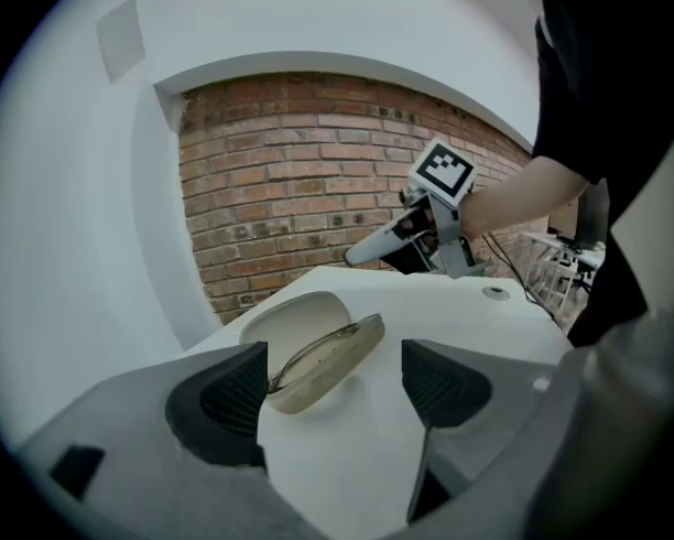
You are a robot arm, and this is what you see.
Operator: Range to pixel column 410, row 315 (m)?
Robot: It's roughly 0.272 metres from the lens.
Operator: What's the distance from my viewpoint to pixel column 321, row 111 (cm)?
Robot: Close to 42.2 centimetres.
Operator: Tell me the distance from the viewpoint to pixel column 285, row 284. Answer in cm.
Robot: It's 57.3 centimetres away.
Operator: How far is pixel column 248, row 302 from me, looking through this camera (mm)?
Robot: The depth is 558 millimetres.
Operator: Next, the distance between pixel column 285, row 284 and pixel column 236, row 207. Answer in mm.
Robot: It comes to 305 millimetres.
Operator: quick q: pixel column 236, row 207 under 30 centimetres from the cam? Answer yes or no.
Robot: no
